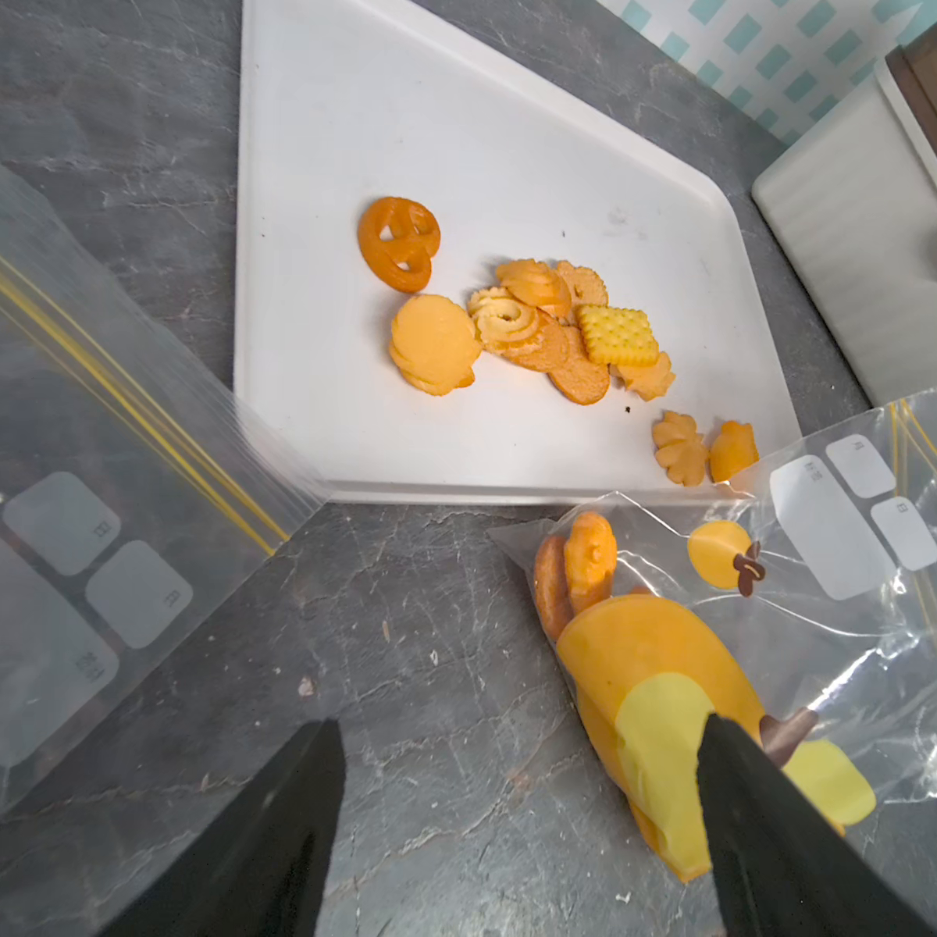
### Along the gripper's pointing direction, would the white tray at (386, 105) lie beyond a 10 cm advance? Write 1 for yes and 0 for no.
1

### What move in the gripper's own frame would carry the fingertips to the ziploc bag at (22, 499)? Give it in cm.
Left 13.7 cm; up 1.2 cm; forward 6.2 cm.

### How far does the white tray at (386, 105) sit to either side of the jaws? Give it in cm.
Left 6.6 cm.

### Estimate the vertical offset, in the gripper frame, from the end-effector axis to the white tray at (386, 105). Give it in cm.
Up 11.6 cm.

